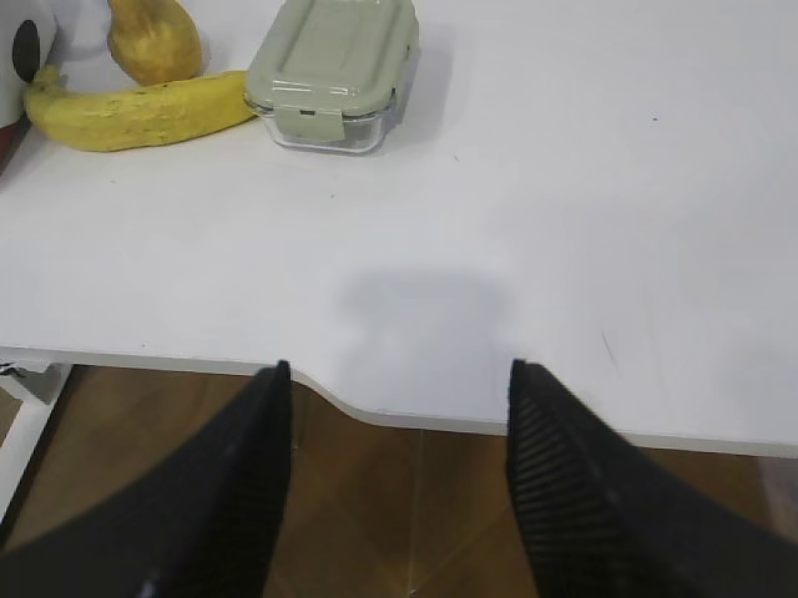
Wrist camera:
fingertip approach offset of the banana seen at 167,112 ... 35.6 cm
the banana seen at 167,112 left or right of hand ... Left
